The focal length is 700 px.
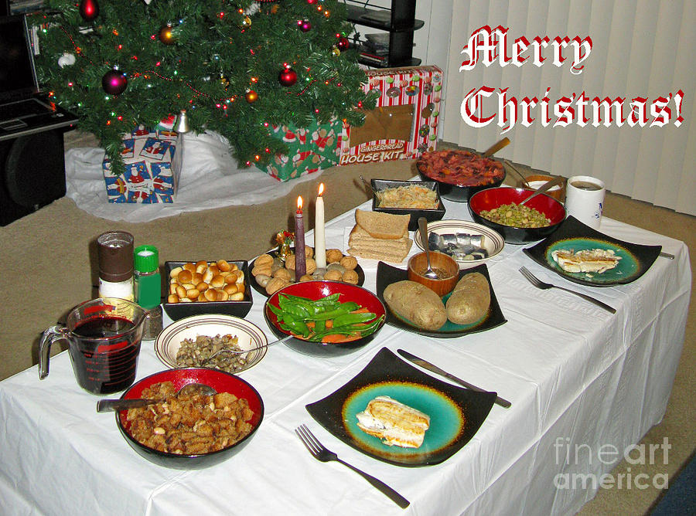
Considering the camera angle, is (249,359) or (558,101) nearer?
(249,359)

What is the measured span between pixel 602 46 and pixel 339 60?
1.52 meters

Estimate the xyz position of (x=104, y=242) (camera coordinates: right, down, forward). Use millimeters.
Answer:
(-432, -27, 1234)

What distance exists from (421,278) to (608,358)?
449mm

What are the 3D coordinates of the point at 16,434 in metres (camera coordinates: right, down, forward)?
(-0.56, 0.30, 1.17)

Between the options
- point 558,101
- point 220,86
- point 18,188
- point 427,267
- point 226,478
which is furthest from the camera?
point 558,101

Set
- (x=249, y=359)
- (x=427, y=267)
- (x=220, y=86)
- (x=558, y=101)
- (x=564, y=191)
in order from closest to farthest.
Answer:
(x=249, y=359)
(x=427, y=267)
(x=564, y=191)
(x=220, y=86)
(x=558, y=101)

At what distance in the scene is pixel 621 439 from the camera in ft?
5.98

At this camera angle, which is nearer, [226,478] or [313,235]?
[226,478]

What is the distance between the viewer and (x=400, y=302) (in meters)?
1.41

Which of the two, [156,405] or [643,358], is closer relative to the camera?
[156,405]

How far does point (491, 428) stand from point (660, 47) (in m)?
2.74

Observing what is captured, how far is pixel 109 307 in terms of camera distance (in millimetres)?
1173

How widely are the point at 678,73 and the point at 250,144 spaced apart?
204 centimetres

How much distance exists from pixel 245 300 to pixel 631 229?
3.72 ft

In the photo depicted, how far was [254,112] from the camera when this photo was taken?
106 inches

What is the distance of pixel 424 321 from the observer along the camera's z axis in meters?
1.37

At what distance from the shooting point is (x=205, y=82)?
2.68 m

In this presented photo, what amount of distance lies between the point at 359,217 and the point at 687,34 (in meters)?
2.29

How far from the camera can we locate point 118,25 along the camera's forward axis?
2.51 m

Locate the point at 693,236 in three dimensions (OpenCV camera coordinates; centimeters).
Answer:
(161, -10, 325)

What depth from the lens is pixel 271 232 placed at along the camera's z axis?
3.14m

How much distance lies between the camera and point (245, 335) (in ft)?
4.34
